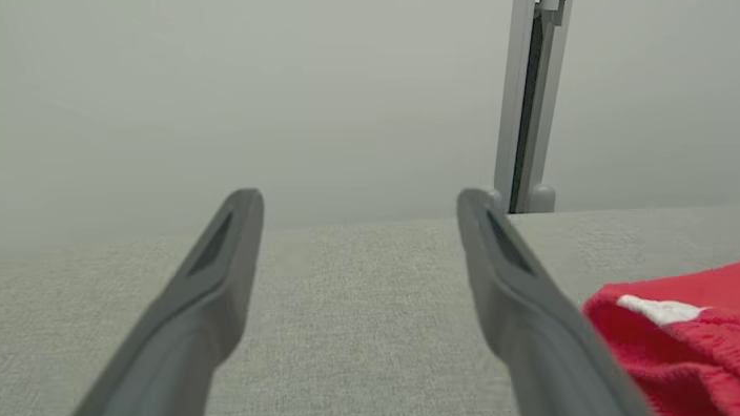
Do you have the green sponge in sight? No.
Can the camera see the grey post right now? Yes.
